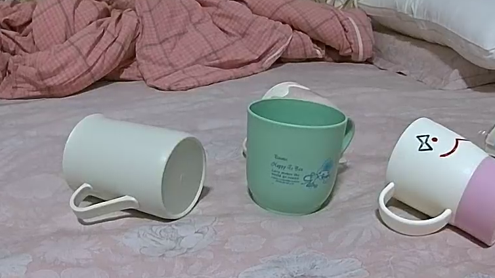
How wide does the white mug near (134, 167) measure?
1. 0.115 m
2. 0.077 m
2. 0.077 m
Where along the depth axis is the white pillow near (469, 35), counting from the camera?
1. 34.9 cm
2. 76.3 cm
2. 76.3 cm
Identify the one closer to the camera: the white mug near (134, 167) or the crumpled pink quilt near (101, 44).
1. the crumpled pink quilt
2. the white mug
2. the white mug
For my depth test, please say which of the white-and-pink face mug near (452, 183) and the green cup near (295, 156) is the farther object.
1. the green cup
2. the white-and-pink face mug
1. the green cup
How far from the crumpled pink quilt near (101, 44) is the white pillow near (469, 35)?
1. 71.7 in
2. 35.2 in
2. 35.2 in
